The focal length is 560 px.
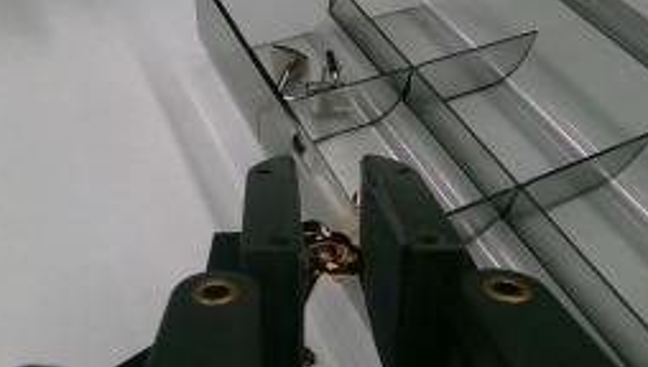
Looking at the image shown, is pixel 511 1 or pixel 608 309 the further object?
pixel 511 1

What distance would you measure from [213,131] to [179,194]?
0.03 metres

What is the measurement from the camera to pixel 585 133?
0.22 metres

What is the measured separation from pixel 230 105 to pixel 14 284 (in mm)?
100

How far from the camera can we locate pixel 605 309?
0.16m

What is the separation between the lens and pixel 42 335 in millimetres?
153

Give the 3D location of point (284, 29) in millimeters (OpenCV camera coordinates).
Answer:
(-17, -67, 238)

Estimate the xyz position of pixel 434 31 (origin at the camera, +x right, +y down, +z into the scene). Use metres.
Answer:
(0.051, -0.070, 0.257)

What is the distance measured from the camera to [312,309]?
16.9 cm

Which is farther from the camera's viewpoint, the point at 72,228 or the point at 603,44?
the point at 603,44

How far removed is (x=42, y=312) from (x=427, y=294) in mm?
129

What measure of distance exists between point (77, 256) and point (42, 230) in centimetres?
1.6

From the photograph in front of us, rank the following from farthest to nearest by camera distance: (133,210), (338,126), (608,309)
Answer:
1. (338,126)
2. (133,210)
3. (608,309)

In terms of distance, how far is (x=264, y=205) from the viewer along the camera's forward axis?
0.269ft

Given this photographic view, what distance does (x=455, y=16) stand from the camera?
261mm

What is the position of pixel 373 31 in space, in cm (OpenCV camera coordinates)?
(1.9, -5.9, 21.5)

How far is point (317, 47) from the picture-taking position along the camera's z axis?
24.1cm

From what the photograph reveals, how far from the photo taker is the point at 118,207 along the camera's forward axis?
7.17 inches

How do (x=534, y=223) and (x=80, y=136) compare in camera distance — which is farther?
(x=80, y=136)

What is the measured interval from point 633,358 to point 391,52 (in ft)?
0.41

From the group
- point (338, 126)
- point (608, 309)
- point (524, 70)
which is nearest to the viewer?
point (608, 309)

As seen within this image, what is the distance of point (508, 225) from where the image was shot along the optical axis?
0.591ft

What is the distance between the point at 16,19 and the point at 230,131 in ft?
0.39
